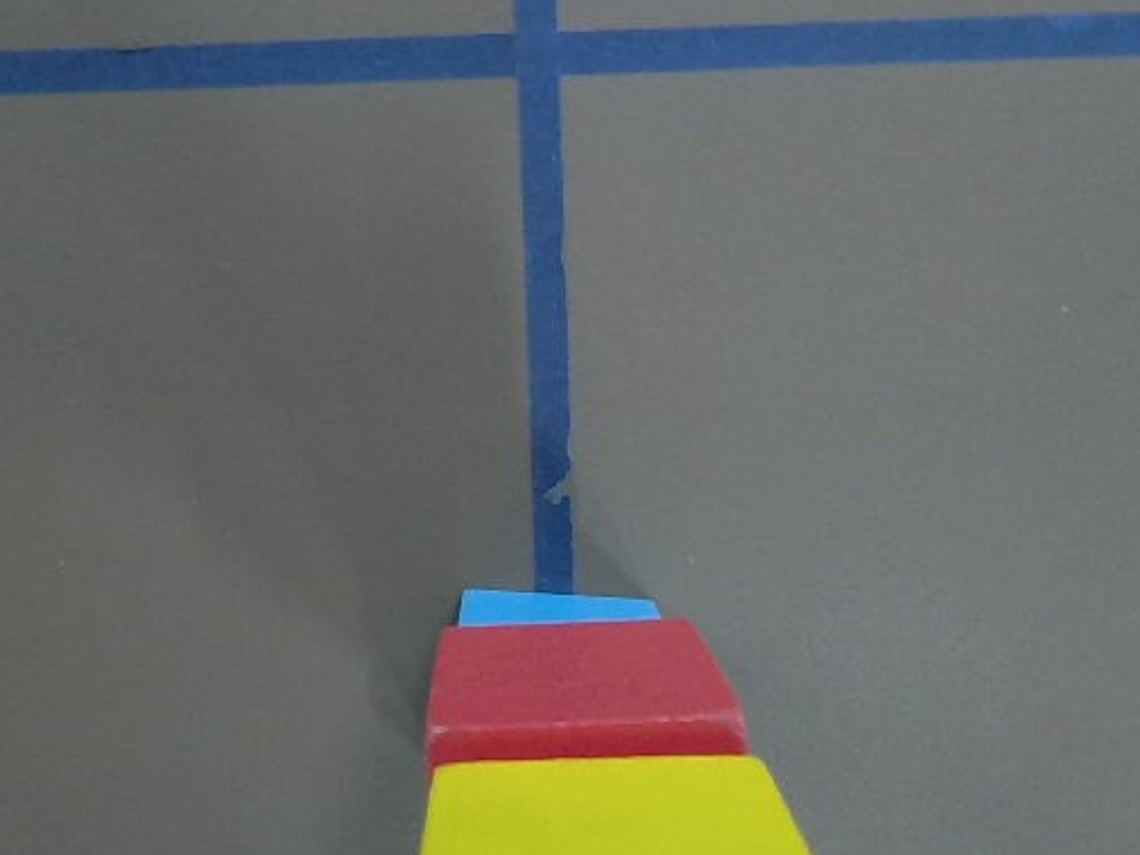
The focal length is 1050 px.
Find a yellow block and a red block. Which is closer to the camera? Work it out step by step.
Yellow block: pixel (571, 847), depth ≈ 13.8 cm
Red block: pixel (586, 688), depth ≈ 18.1 cm
Comparison: 13.8 < 18.1
Answer: yellow block
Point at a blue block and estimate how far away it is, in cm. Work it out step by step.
Location: (485, 605)
Endpoints: (460, 607), (657, 607)
Size in pixels = 657 − 460 = 197 px
True size ≈ 4.9 cm
Depth = focal length × true size / size in pixels = 1050 × 4.9 / 197 = 26.1 cm
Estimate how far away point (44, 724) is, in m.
0.26
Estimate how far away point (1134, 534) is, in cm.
26.1
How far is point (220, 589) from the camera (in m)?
0.26
